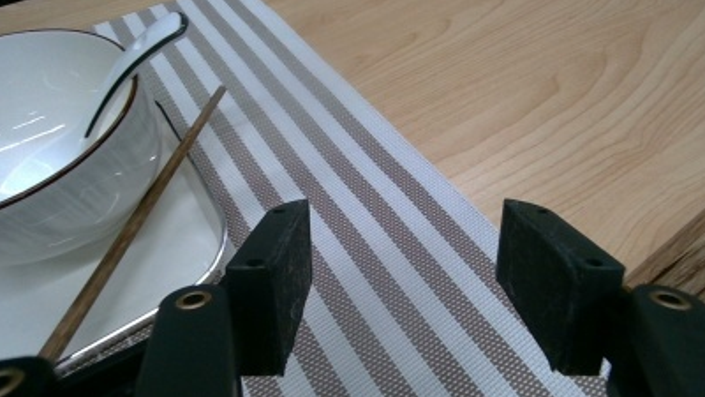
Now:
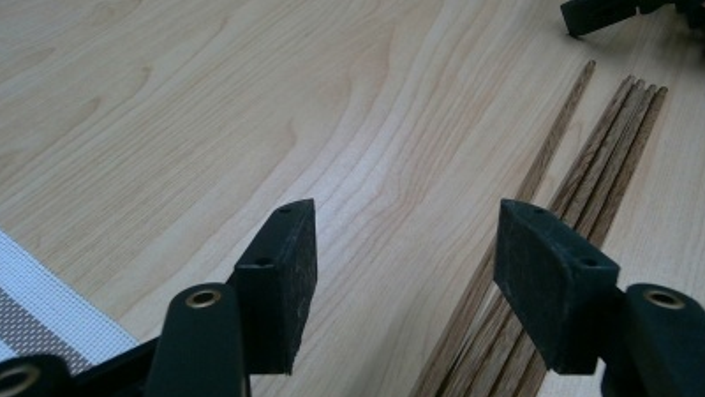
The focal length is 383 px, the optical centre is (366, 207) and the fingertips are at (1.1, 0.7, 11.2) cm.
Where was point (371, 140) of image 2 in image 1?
[620, 101]
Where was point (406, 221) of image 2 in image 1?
[644, 163]
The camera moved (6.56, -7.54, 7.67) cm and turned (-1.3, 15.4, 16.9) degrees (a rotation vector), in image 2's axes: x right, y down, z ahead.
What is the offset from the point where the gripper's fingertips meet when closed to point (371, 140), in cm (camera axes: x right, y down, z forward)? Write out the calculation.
In image 1: (620, 101)
Lens distortion: small
Without the rotation = (620, 101) rotated by (1.3, -15.4, -16.9) degrees = (458, 56)
Parallax in x = 458 - 371 = 87 px
Pixels from centre = 458 - 366 = 92 px
Depth = (focal length * move right - pixels from centre * move ahead) / parallax = (383 * 6.56 - 92 * 7.67) / 87 = (2512.48 - 705.64) / 87 = 1806.84 / 87 = 20.8 cm
Right of the camera = (x - centre x) * depth / focal length = (371 - 366) * 20.8 / 383 = 0.3 cm
Down from the camera = (y - centre y) * depth / focal length = (140 - 207) * 20.8 / 383 = -3.6 cm
Offset = (right, down, depth) - fingertips = (0.3, -3.6, 20.8) - (1.1, 0.7, 11.2) = (-0.8, -4.3, 9.6) cm
If I closed now, would that point be between the fingertips? no
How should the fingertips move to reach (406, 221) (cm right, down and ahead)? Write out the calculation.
In image 1: (644, 163)
Lens distortion: small
Without the rotation = (644, 163) rotated by (1.3, -15.4, -16.9) degrees = (490, 105)
Parallax in y = 105 - 221 = -116 px
Pixels from centre = 105 - 207 = -102 px
Depth = (focal length * move down - pixels from centre * move ahead) / parallax = (383 * (-7.54) - (-102) * 7.67) / (-116) = (-2887.82 - (-782.34)) / (-116) = -2105.48 / (-116) = 18.2 cm
Right of the camera = (x - centre x) * depth / focal length = (406 - 366) * 18.2 / 383 = 1.9 cm
Down from the camera = (y - centre y) * depth / focal length = (221 - 207) * 18.2 / 383 = 0.7 cm
Offset = (right, down, depth) - fingertips = (1.9, 0.7, 18.2) - (1.1, 0.7, 11.2) = (0.8, 0.0, 7.0) cm
If I closed now, would that point be between the fingertips? no
